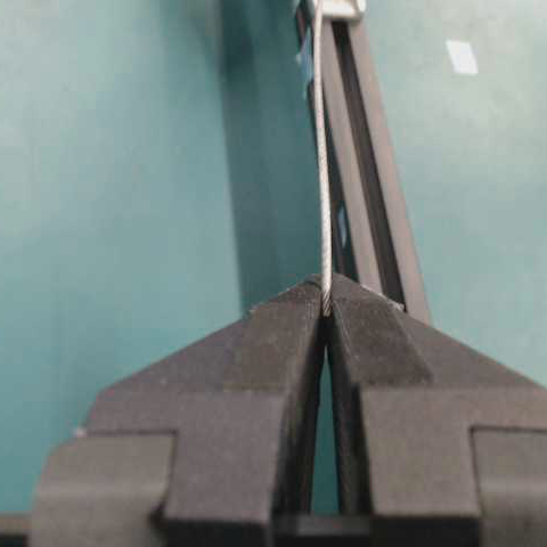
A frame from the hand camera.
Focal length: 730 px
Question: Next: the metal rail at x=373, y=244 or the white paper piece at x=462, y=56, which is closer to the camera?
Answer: the metal rail

